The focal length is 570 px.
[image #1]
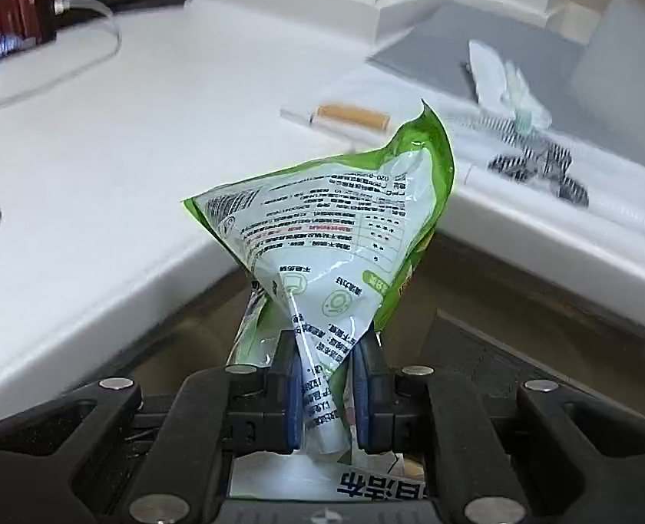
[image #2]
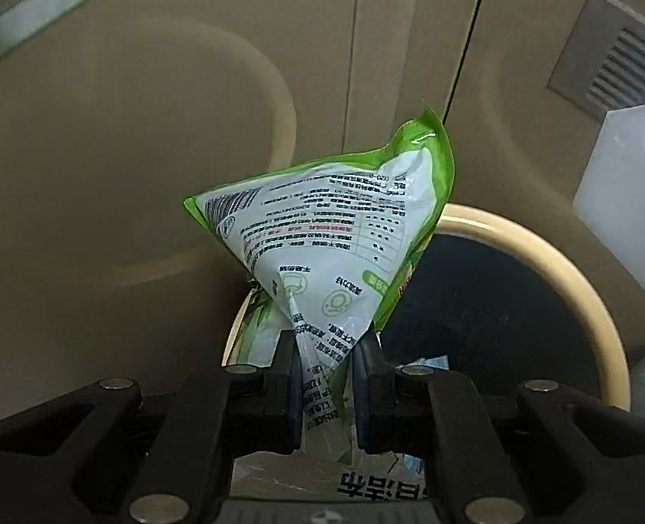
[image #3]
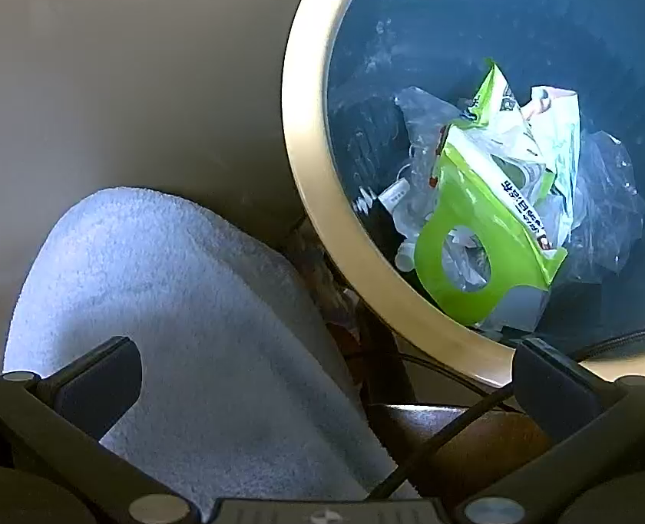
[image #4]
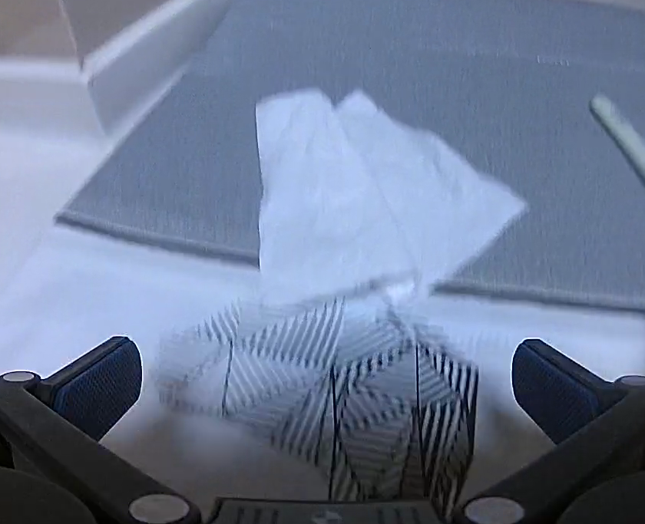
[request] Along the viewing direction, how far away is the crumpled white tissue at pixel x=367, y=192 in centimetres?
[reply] 26.6 cm
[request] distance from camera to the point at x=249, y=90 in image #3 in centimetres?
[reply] 30.4 cm
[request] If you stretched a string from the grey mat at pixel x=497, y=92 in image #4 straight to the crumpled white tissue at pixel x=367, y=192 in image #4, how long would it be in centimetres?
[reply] 12.5 cm
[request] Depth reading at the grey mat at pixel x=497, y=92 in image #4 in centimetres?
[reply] 32.5 cm
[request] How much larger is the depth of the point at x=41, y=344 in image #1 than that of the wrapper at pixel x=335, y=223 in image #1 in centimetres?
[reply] 10.2 cm
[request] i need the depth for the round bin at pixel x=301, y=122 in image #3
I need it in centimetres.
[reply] 20.7 cm
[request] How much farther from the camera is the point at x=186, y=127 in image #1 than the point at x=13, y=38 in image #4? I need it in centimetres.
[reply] 11.4 cm
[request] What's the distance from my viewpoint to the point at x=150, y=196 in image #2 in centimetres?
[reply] 26.9 cm
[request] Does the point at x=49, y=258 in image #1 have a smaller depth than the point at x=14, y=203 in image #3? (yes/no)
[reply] no
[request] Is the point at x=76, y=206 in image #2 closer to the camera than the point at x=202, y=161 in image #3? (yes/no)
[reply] yes
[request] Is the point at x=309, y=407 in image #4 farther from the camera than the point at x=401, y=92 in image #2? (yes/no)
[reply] no
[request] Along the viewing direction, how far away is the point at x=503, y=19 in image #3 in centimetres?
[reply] 31.6 cm
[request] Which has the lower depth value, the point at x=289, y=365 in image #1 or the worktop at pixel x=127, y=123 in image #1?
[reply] the point at x=289, y=365 in image #1
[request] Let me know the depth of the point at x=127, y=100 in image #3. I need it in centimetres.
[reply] 22.6 cm
